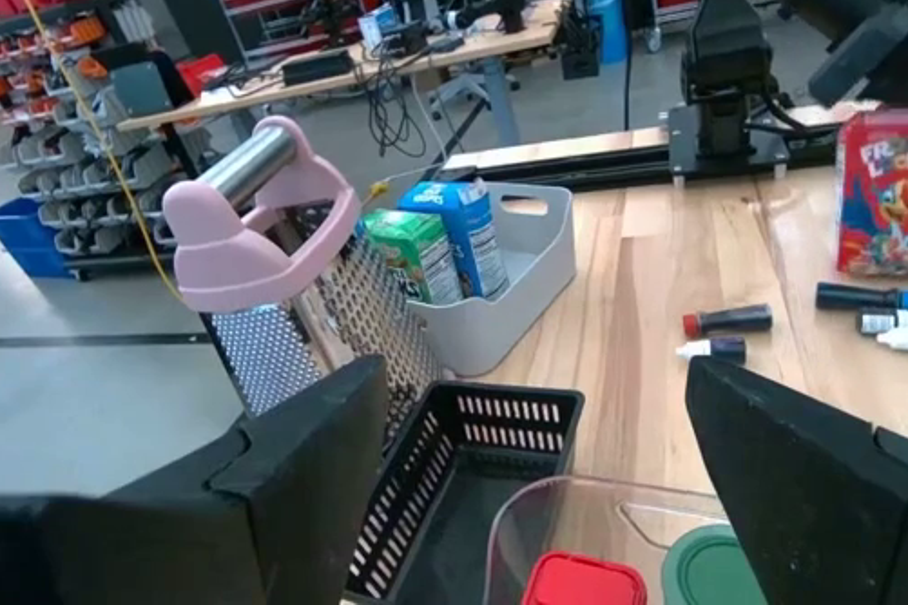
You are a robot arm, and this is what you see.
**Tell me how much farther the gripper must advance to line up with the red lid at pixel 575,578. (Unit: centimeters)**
9.0 cm

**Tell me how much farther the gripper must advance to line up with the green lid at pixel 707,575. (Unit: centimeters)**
6.3 cm

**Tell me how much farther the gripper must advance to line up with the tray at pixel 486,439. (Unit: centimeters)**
25.9 cm

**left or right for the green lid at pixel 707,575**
Right

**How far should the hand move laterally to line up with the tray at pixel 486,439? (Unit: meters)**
Left by 0.013 m

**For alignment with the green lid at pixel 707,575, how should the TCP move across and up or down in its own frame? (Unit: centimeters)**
Right by 6.7 cm and down by 11.2 cm

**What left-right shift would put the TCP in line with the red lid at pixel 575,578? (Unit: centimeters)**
Right by 2.6 cm

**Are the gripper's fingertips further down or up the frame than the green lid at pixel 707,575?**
Up

